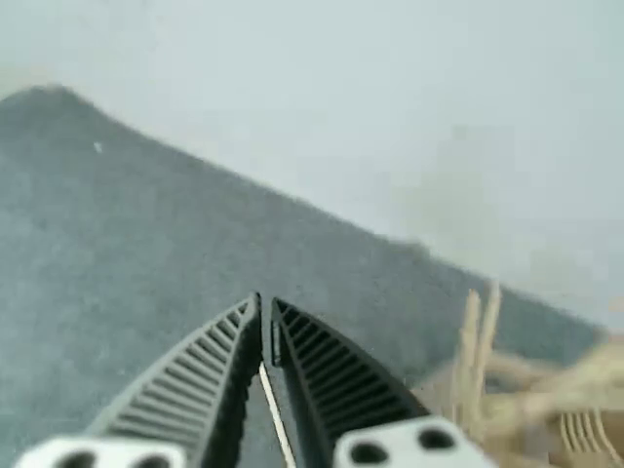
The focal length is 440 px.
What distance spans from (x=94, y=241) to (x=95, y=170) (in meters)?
0.100

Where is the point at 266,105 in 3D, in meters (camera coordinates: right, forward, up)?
(-0.047, 0.469, 0.137)

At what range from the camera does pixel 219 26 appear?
16.85 inches

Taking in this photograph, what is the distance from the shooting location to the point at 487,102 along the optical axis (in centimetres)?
38.3

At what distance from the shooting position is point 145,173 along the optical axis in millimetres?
522

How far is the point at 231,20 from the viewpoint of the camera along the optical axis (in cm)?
42.0

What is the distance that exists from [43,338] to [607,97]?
506 mm

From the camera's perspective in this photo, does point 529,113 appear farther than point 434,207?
No

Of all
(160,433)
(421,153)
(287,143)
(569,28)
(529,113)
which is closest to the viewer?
(160,433)

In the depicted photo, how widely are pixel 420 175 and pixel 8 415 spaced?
1.383 feet

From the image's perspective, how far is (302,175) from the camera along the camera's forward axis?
1.700ft

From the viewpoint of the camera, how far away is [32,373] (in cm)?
36.3

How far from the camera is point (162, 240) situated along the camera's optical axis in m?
0.471

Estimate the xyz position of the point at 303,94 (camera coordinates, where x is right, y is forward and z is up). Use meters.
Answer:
(-0.007, 0.444, 0.141)

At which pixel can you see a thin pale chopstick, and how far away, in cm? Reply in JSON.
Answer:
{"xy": [274, 413], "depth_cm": 39.0}

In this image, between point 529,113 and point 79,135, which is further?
point 79,135

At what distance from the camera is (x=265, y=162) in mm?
524

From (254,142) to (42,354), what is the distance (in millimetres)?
297
